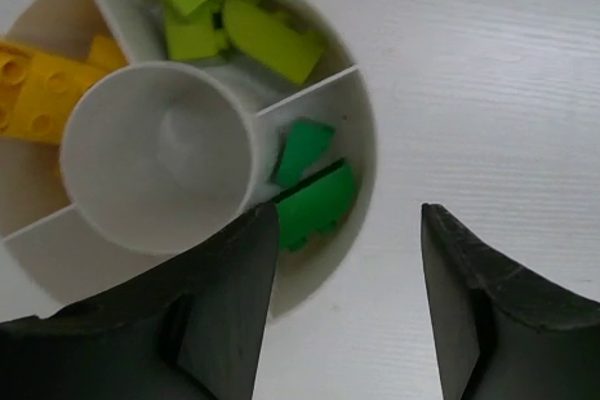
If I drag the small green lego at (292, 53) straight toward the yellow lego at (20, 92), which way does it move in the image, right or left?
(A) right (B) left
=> B
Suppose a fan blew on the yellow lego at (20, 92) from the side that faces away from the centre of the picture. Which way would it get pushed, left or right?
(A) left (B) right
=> B
